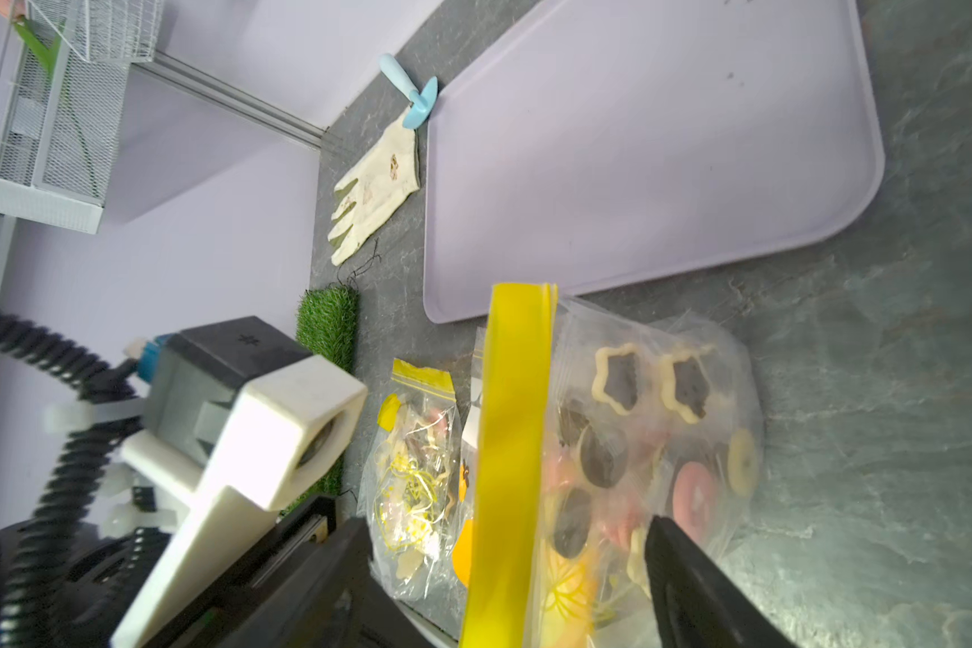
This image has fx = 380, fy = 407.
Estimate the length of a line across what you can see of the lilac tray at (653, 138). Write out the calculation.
Real span ≈ 39.4 cm
Edges: (427, 175), (870, 82)
Span in pixels = √((870 - 427)² + (175 - 82)²) = 453 px
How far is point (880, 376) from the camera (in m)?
0.183
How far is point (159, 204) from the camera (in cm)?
63.2
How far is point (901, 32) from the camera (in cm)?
19.1
